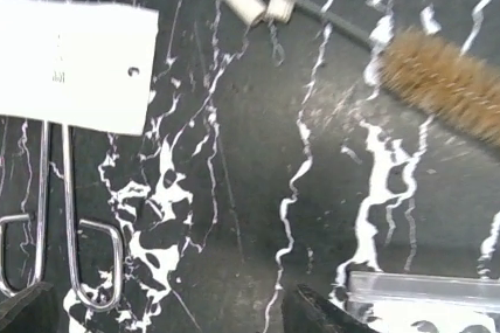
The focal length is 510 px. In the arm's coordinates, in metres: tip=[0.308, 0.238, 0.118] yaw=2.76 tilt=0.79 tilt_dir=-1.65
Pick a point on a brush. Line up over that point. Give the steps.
Brush: at (483, 99)
Where the gripper would land: (236, 243)
Gap right in the image ≈ 0.103 m
Gap up in the image ≈ 0.063 m
Image right, in the arm's axes = (cos(yaw), sin(yaw)) = (cos(2.76), sin(2.76)) = (-0.928, 0.372)
Image up, in the arm's axes = (-sin(yaw), cos(yaw)) = (-0.372, -0.928)
Move = gap right × image right + gap up × image up = 0.103 × (-0.928, 0.372) + 0.063 × (-0.372, -0.928) = (-0.119, -0.020) m
Goal = tip + move = (0.308, 0.238) + (-0.119, -0.020) = (0.189, 0.218) m
Length of the move = √((-0.119)² + (-0.020)²) = 0.121 m
Lined up already (within 0.02 m)? 0.121 ≥ 0.02, so no
